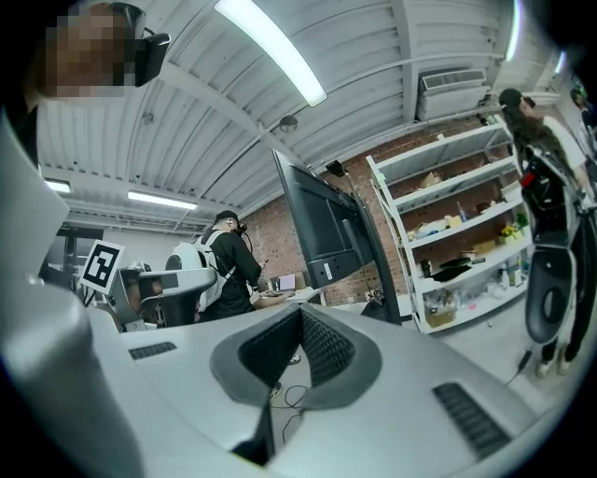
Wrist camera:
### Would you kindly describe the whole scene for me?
Smooth grey equipment with a dark, textured opening fills the foreground, and a dark monitor stands behind it. People in dark clothing are at the left and right of the room, with a white shelving unit holding assorted items against a brick wall. Bright strip lights hang from a white ceiling.

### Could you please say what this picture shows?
It shows a fisheye view of an indoor workspace with a few people, a dark monitor, white shelves and smooth grey equipment in the foreground.

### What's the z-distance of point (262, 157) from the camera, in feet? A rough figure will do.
About 7 ft

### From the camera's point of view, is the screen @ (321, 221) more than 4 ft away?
No

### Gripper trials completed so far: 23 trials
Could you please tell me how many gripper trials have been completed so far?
23 trials

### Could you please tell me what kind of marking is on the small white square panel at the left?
It has a black-and-white, blocky square marker pattern.

